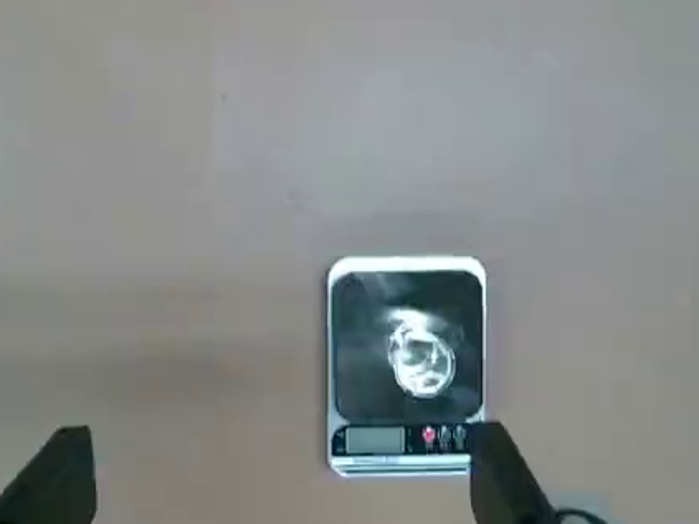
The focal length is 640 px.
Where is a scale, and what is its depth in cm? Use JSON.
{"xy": [407, 316], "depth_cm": 58.9}
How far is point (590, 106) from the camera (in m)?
0.61
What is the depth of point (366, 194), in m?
0.60
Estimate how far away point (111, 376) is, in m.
0.59
